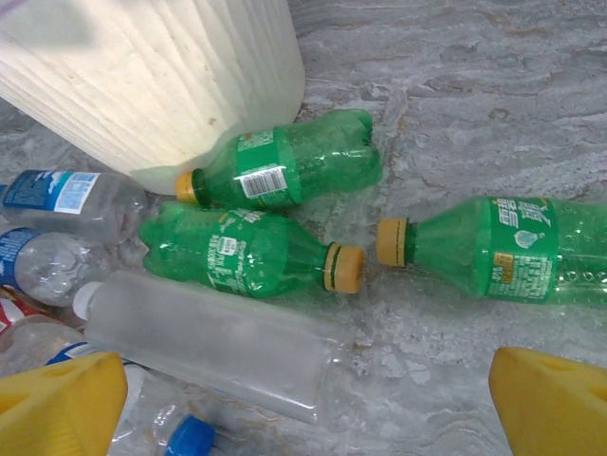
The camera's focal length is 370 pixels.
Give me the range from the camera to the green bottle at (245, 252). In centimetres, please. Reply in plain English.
The depth of the green bottle at (245, 252) is 23.0 cm.
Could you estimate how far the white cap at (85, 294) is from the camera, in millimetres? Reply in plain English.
The white cap at (85, 294) sits 272 mm from the camera.
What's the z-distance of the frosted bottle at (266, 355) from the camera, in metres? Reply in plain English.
The distance between the lens and the frosted bottle at (266, 355) is 0.207 m.
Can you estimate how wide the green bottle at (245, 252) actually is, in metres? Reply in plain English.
The real width of the green bottle at (245, 252) is roughly 0.054 m.
